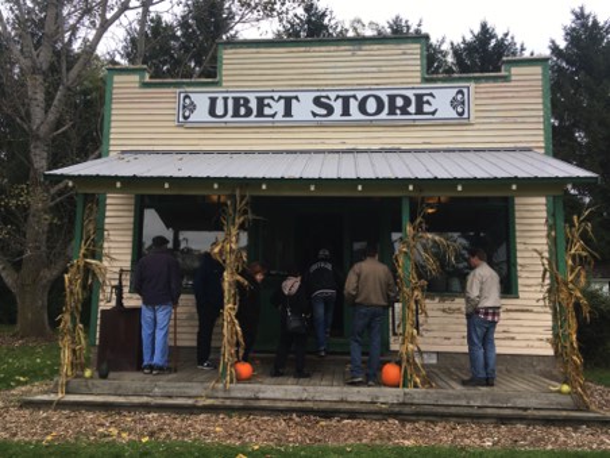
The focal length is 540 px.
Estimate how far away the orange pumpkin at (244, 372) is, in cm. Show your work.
Edge pixels: (243, 361), (243, 381)
Physical size ≈ 25.6 cm
Size in the image = 381 − 361 = 20 px
Distance = focal length × physical size ÷ size in the image = 540 × 25.6 ÷ 20 = 691.2 cm
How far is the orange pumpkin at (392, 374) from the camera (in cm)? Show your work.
Edge pixels: (390, 362), (390, 386)
Physical size ≈ 30.8 cm
Size in the image = 386 − 362 = 24 px
Distance = focal length × physical size ÷ size in the image = 540 × 30.8 ÷ 24 = 693.0 cm
